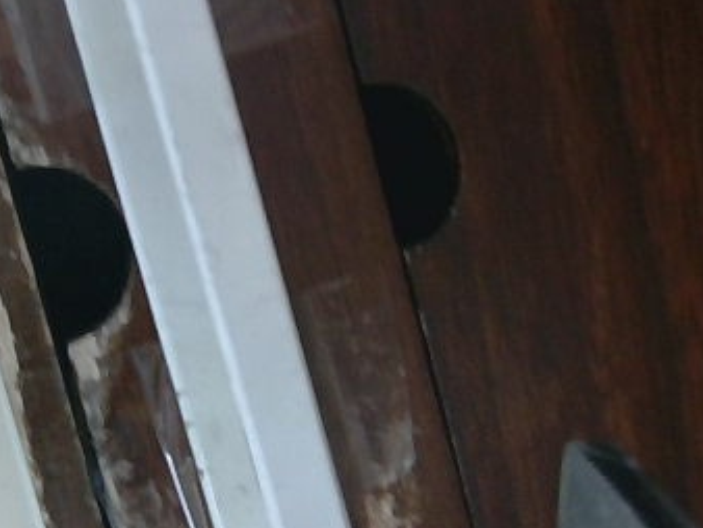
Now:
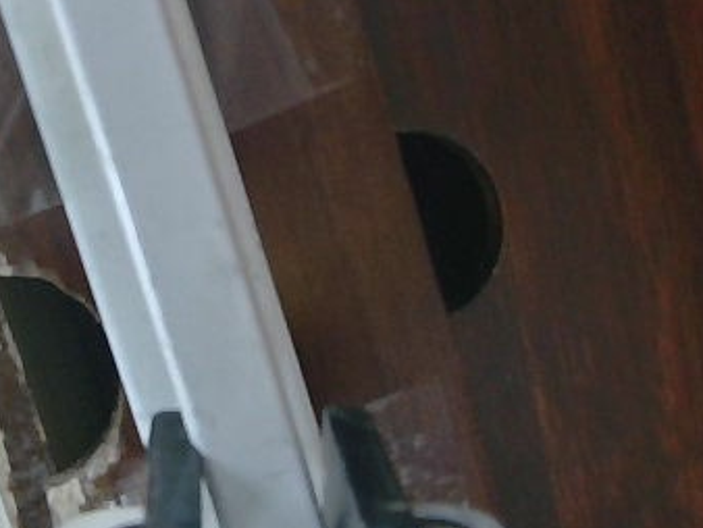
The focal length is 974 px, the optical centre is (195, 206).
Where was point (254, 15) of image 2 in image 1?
out of view
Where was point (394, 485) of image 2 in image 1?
on the gripper
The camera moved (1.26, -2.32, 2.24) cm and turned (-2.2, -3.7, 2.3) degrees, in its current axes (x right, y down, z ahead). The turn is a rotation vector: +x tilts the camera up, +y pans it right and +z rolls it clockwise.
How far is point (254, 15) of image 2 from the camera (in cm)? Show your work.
Same point in image 1: out of view, so can't triangulate
Estimated depth ≈ 18.7 cm
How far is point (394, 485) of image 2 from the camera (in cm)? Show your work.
Same point in image 1: it moves with the camera, so can't triangulate
Estimated depth ≈ 12.6 cm
